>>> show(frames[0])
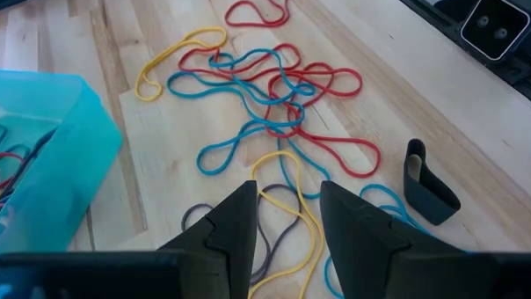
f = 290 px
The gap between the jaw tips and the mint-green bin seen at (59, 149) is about 0.178 m.
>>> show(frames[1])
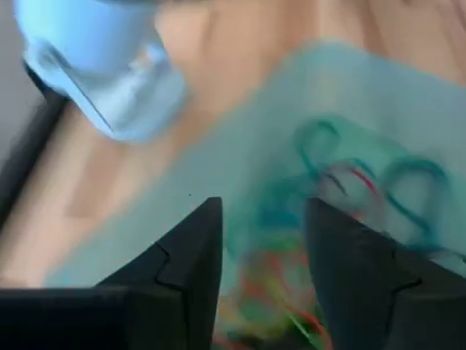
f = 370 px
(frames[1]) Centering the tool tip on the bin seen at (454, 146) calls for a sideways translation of 0.146 m to the right.
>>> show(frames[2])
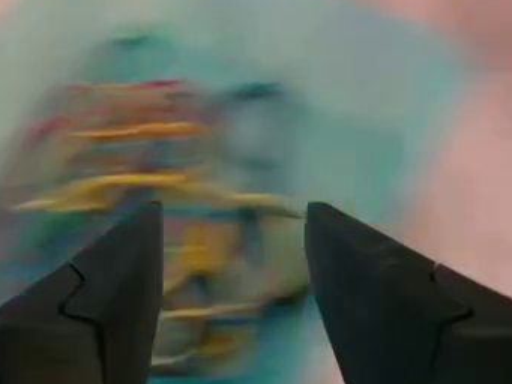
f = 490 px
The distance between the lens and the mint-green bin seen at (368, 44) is 0.263 m.
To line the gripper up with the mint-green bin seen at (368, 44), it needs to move 0.085 m to the right.
